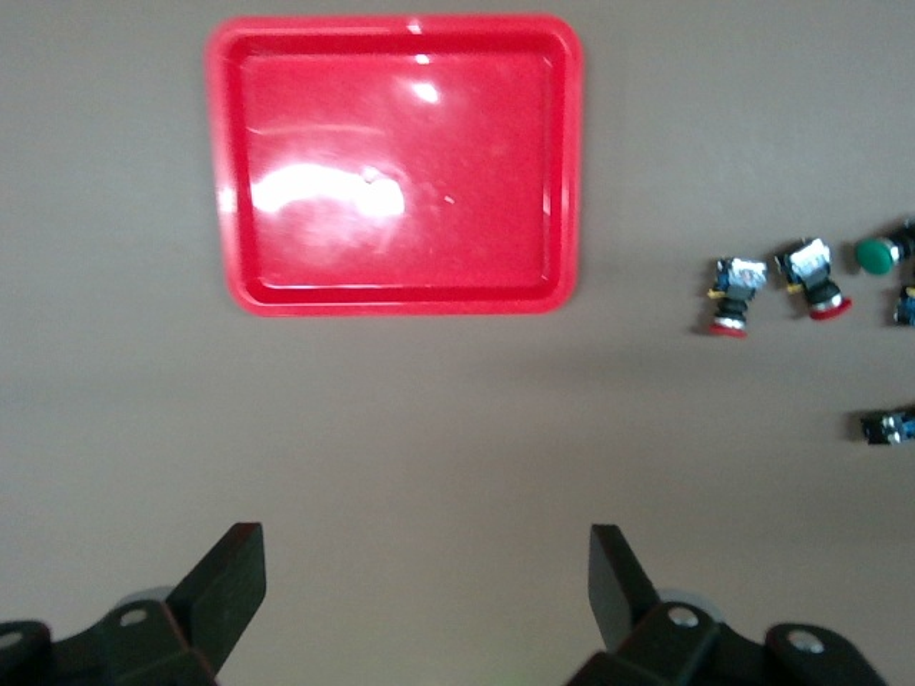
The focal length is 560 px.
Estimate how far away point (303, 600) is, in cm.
62.7
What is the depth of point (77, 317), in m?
0.559
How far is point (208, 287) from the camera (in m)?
0.554
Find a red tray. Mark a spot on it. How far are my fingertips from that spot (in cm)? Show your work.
Where the fingertips would meet: at (427, 558), depth ≈ 16.4 cm
Red tray: at (393, 297), depth ≈ 54.4 cm
Forward = object depth - fingertip depth = 54.4 - 16.4 = 38.0 cm
Right of the fingertips ≈ -5.6 cm
Down from the fingertips ≈ -11.2 cm
Straight-line distance = √(forward² + right² + down²) = √(38.0² + (-5.6)² + (-11.2)²) = 40.0 cm
